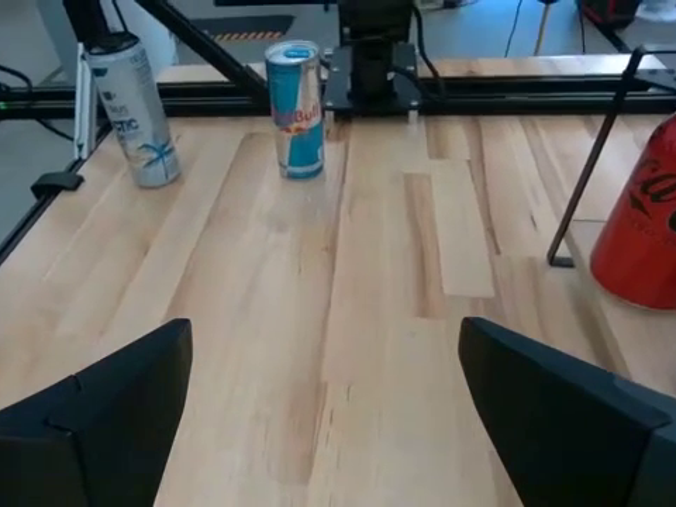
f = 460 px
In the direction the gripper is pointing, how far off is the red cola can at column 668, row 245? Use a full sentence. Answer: The gripper's remaining advance to be level with the red cola can at column 668, row 245 is 0.15 meters.
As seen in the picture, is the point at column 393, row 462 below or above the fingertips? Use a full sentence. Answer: In the picture, the point at column 393, row 462 is below the fingertips.
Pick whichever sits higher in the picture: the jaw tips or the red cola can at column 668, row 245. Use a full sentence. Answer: In the picture, the red cola can at column 668, row 245 appears higher than the jaw tips.
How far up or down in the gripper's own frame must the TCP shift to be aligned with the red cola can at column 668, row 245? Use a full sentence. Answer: The up/down move of the end effector in its own frame that lines it up with the red cola can at column 668, row 245 is 0.03 meters down.
